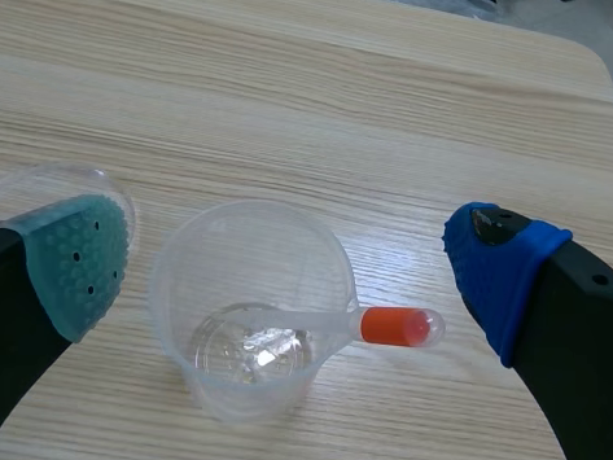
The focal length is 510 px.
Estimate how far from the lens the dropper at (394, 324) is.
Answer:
The depth is 6.5 in.
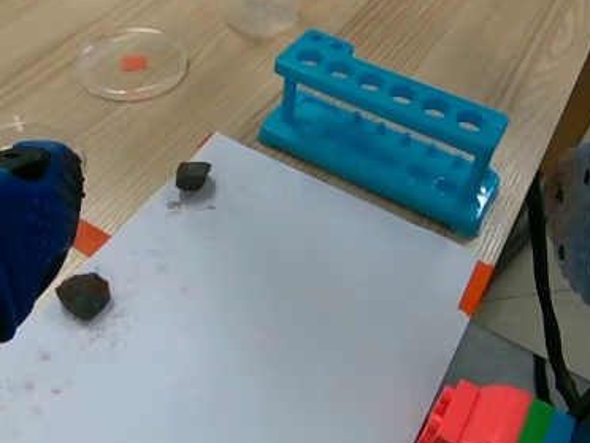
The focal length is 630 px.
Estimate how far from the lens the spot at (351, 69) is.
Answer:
The depth is 15.9 in.
